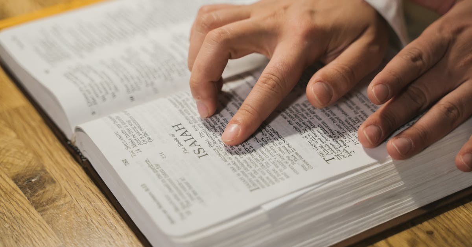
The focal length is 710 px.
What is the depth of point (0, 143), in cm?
47.7
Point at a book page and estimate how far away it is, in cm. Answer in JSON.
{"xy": [221, 170], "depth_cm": 41.1}
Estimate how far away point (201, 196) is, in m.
0.393
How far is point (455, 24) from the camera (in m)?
0.461
